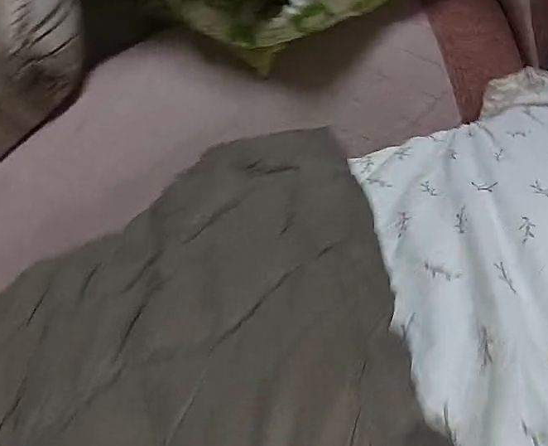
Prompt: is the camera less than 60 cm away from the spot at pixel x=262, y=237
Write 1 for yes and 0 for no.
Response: 1

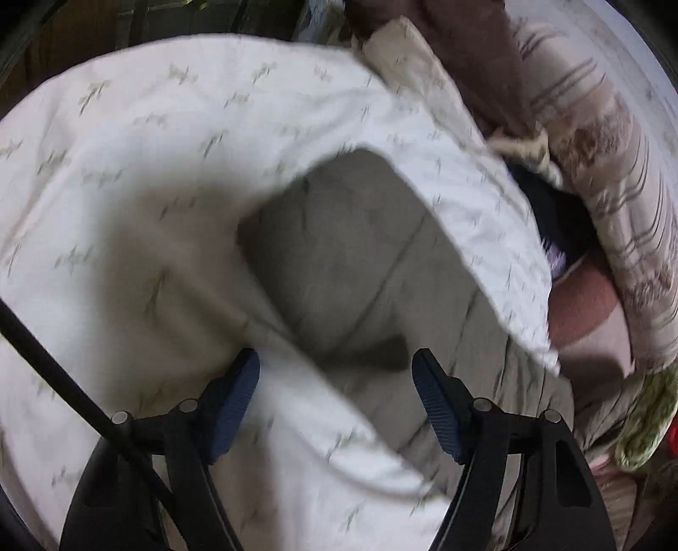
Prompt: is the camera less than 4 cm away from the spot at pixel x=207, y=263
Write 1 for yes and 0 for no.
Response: 0

